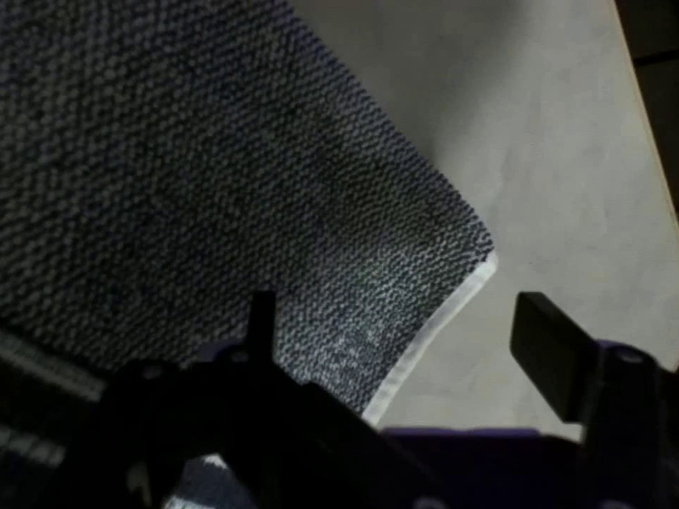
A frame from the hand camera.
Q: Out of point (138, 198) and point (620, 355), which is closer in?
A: point (620, 355)
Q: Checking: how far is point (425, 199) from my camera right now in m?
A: about 0.225 meters
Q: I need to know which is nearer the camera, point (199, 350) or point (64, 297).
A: point (64, 297)
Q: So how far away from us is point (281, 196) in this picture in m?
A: about 0.189 meters
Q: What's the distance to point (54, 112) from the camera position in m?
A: about 0.145 meters
